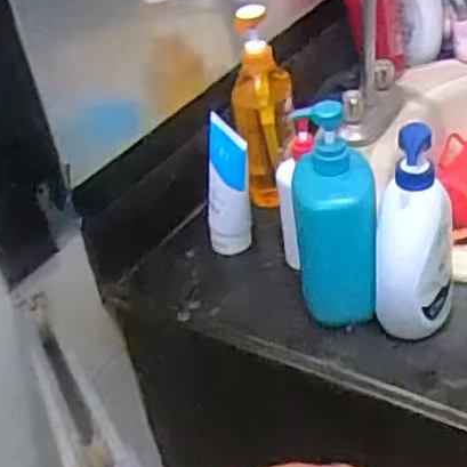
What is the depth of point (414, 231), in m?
0.70
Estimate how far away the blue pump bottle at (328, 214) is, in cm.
74.4
